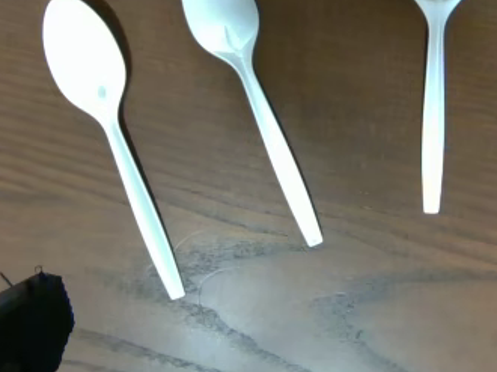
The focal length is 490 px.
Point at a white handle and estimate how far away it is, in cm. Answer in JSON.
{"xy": [139, 196], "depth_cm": 26.2}
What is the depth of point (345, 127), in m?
0.264
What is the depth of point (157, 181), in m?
0.263
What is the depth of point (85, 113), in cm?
26.3
